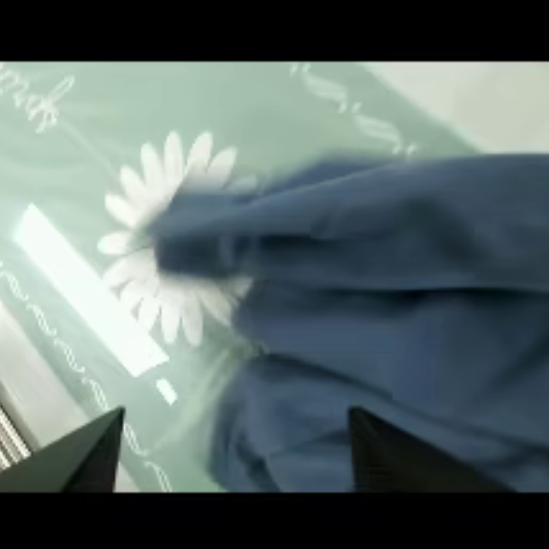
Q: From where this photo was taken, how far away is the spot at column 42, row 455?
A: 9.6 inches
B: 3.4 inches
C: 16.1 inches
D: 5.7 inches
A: D
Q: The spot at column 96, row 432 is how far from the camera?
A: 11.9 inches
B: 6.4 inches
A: B
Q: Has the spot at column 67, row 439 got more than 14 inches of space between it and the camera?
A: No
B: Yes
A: A
